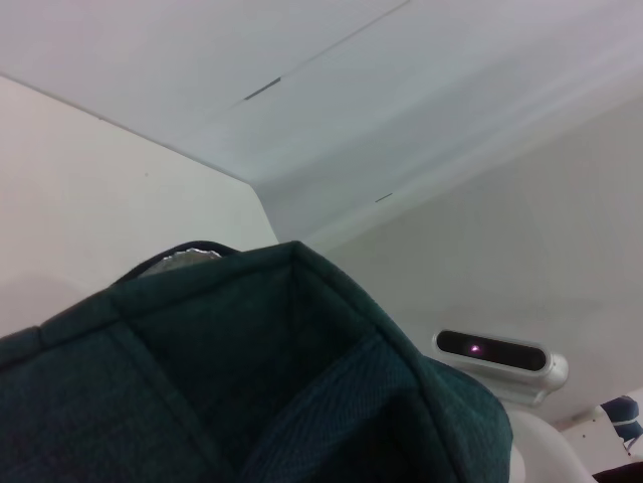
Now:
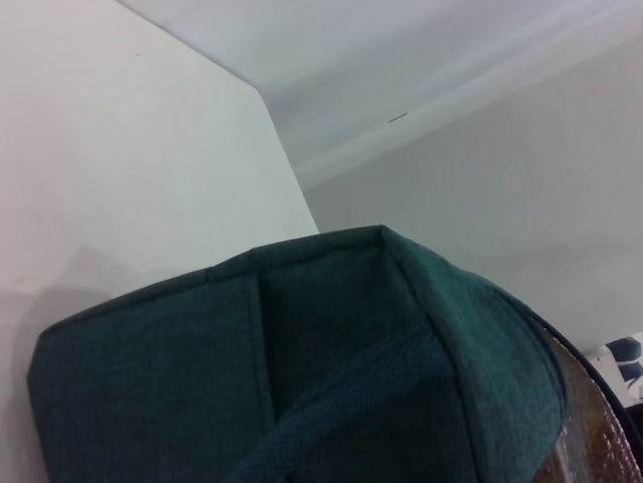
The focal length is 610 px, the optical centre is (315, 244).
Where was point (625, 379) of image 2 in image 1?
[625, 439]
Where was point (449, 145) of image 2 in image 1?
[436, 218]
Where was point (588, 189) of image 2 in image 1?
[569, 255]
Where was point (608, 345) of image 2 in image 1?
[603, 405]
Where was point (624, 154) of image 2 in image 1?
[601, 221]
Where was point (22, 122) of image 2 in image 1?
[54, 246]
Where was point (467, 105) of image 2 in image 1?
[449, 181]
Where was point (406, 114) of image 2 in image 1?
[391, 193]
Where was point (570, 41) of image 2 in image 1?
[537, 123]
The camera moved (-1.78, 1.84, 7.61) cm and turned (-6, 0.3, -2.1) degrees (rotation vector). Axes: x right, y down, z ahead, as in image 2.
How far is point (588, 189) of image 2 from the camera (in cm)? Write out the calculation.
In image 1: (569, 255)
Lens distortion: small
Without the rotation = (569, 255) rotated by (6, -0.3, 2.1) degrees = (567, 200)
Disparity in x = 567 − 588 = -21 px
Pixels from centre = 567 − 315 = 252 px
Depth = (focal length × move right − pixels from centre × move ahead) / disparity = (610 × (-1.78) − 252 × 7.61) / (-21) = (-1085.8 − 1917.72) / (-21) = -3003.52 / (-21) = 143.0 cm
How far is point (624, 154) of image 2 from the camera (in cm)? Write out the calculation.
In image 1: (601, 221)
Lens distortion: small
Without the rotation = (601, 221) rotated by (6, -0.3, 2.1) degrees = (601, 167)
Disparity in x = 601 − 624 = -23 px
Pixels from centre = 601 − 315 = 286 px
Depth = (focal length × move right − pixels from centre × move ahead) / disparity = (610 × (-1.78) − 286 × 7.61) / (-23) = (-1085.8 − 2176.46) / (-23) = -3262.26 / (-23) = 141.8 cm
